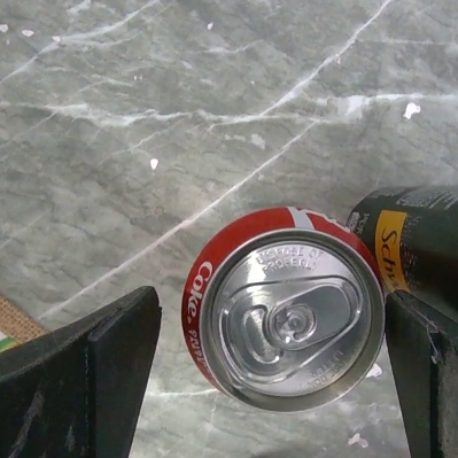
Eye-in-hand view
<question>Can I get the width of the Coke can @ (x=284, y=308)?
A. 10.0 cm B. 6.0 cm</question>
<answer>B.</answer>
